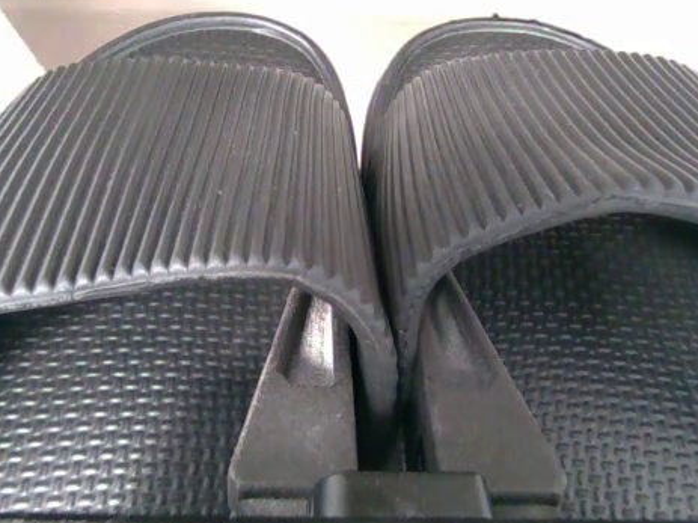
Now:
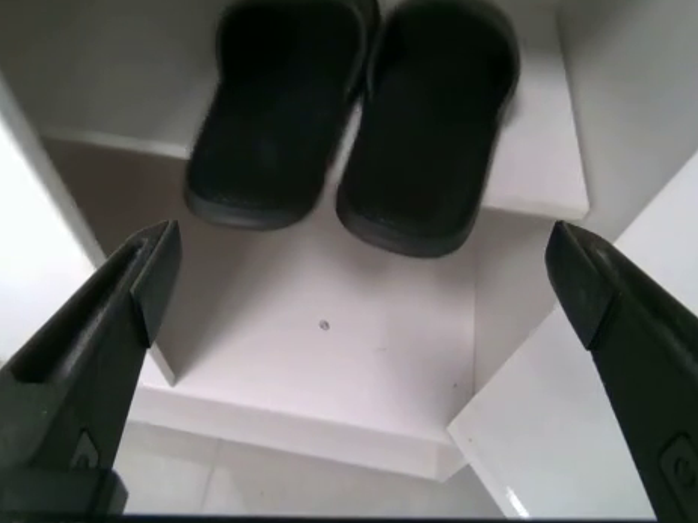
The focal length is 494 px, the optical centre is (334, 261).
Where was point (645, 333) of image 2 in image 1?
on the gripper
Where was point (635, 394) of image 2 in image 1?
on the gripper
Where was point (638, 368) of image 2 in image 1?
on the gripper
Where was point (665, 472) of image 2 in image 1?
on the gripper
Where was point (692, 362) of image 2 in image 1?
on the gripper
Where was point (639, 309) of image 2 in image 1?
on the gripper
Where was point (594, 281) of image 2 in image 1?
on the gripper
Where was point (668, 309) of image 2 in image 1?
on the gripper
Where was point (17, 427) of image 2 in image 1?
on the gripper
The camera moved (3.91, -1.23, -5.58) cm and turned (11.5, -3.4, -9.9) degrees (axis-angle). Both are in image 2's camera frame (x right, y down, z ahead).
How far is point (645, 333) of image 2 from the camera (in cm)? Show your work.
Same point in image 1: it moves with the camera, so can't triangulate
Depth by eye ≈ 8.8 cm
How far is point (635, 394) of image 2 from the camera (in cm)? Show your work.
Same point in image 1: it moves with the camera, so can't triangulate
Depth by eye ≈ 9.1 cm
